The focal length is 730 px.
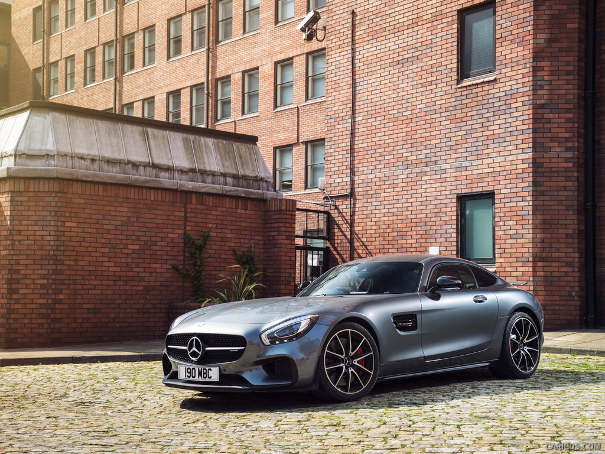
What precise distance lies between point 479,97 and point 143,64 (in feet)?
68.2

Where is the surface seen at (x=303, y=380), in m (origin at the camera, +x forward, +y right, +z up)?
(6.09, 0.01, -1.28)

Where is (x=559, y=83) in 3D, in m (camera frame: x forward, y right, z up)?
(14.61, 5.16, 2.88)

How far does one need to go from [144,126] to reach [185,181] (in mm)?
1232

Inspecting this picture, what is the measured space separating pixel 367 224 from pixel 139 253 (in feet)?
21.6

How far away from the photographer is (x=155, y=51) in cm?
3189

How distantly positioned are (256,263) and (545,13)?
25.3 feet

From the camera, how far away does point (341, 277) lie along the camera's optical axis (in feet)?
25.6

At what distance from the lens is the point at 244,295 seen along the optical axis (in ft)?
43.9

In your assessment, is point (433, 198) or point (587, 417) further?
point (433, 198)

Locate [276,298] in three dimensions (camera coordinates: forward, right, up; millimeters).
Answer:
(7371, -261, -722)

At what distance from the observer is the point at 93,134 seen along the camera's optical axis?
40.3 feet

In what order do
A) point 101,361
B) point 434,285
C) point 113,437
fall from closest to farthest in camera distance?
point 113,437, point 434,285, point 101,361

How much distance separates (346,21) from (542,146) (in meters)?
6.28

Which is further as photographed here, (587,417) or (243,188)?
(243,188)

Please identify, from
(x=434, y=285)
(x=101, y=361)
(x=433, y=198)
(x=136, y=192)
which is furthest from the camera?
(x=433, y=198)

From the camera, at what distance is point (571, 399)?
6668mm

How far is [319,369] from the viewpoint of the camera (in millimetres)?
6176

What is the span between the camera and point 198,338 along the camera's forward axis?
6449 millimetres

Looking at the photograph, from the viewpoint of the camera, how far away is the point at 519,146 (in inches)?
578

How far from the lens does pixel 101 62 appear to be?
114ft

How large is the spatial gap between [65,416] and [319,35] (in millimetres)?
20745

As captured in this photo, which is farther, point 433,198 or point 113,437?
point 433,198
